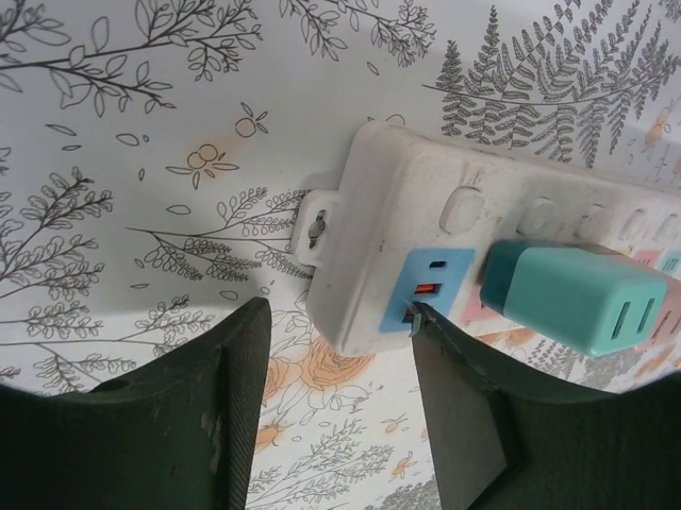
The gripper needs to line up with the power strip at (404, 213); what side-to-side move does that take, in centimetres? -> It's 1.9 centimetres right.
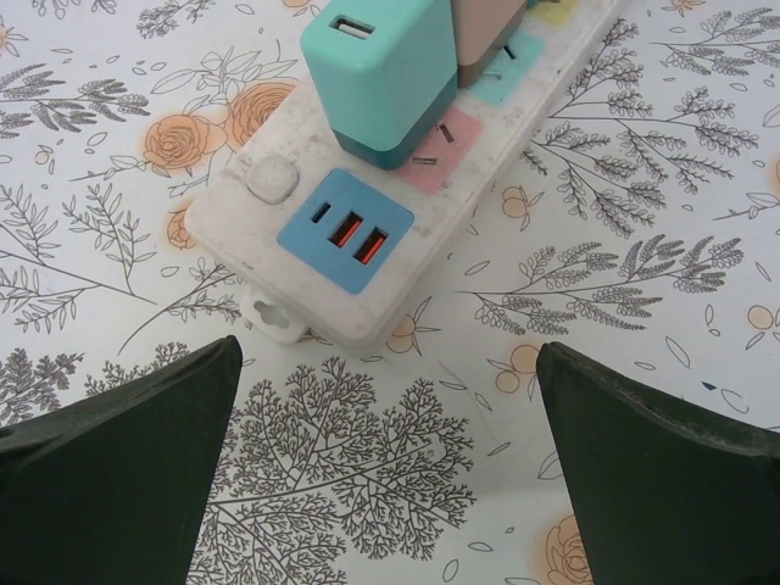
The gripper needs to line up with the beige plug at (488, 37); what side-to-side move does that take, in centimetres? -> It's 3.2 centimetres right.
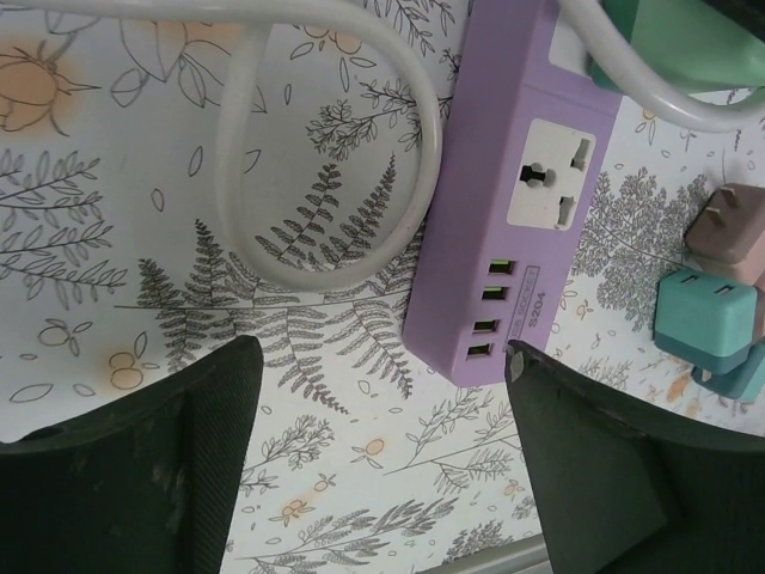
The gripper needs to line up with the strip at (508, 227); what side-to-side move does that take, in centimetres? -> It's 4.0 centimetres right.
